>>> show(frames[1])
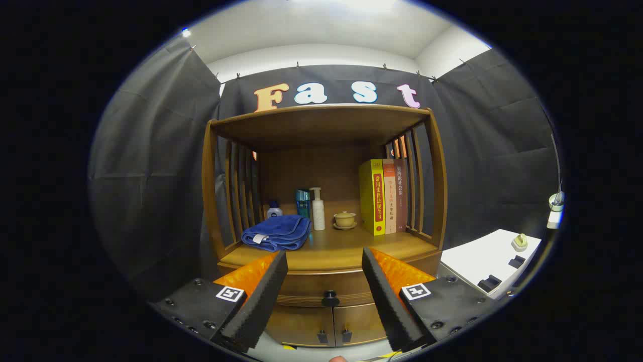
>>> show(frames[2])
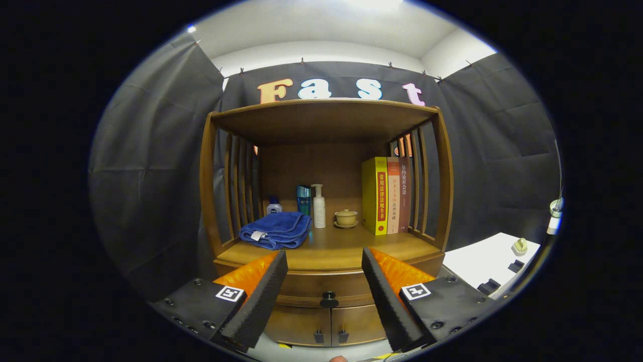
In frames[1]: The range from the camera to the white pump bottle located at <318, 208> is 62.9cm.
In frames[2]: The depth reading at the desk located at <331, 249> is 41.0cm.
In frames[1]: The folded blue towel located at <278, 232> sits 44.0cm from the camera.
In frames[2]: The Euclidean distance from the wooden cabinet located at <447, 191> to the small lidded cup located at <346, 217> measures 35.3cm.
